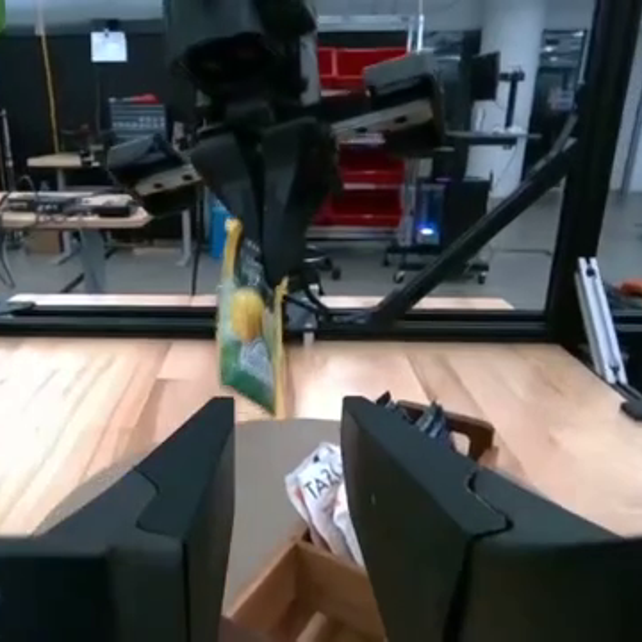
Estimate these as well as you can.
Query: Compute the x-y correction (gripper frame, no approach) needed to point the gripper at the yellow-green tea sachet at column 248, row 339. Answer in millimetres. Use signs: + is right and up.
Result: [-6, -36]
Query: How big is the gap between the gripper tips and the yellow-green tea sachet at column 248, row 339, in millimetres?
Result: 143
